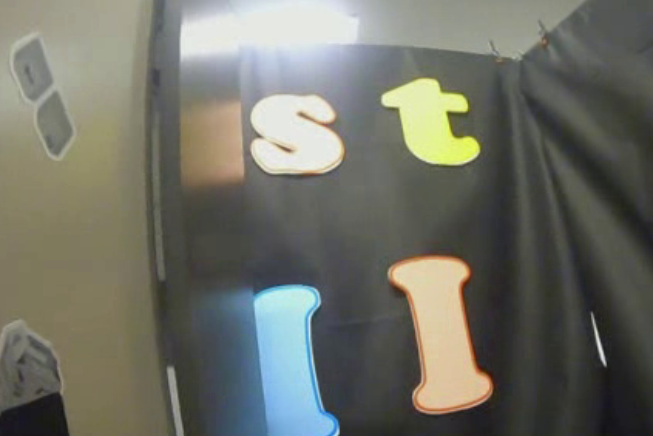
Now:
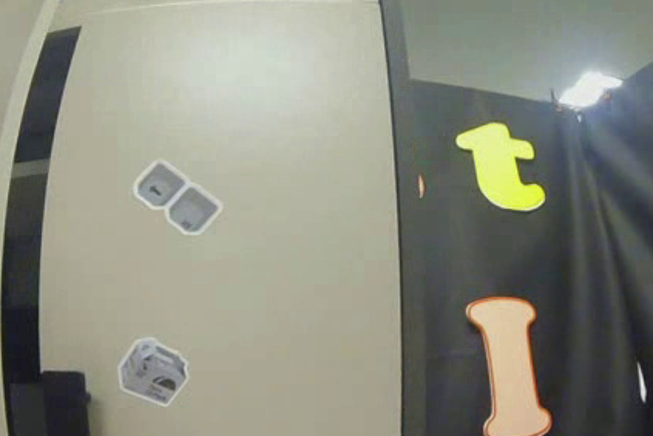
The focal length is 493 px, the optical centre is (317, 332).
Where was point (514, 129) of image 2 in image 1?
[446, 82]
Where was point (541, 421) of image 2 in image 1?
[480, 386]
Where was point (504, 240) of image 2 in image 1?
[433, 197]
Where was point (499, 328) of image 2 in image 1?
[427, 289]
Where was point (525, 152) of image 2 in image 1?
[458, 105]
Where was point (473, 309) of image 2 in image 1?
[396, 271]
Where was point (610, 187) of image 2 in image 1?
[552, 134]
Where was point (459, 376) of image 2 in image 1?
[382, 343]
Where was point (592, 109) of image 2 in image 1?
[529, 55]
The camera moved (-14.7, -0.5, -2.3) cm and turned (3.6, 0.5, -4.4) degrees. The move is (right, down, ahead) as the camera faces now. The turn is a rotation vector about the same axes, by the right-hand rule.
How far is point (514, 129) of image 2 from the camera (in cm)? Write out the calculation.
Same point in image 1: (446, 82)
Lens distortion: too large to triangulate
Depth ≈ 106.7 cm
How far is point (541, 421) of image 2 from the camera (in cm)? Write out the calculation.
Same point in image 1: (480, 386)
Lens distortion: too large to triangulate
Depth ≈ 84.4 cm
